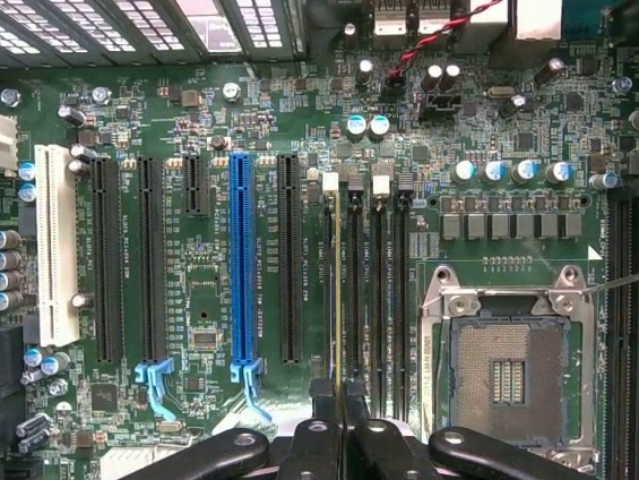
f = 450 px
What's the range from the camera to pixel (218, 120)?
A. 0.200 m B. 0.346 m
A
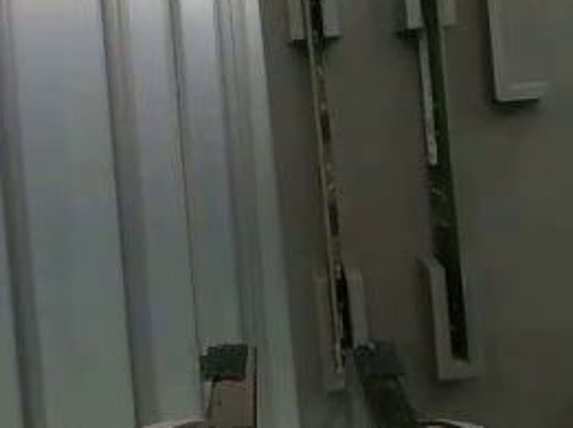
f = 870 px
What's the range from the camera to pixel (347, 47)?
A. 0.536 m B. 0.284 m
B
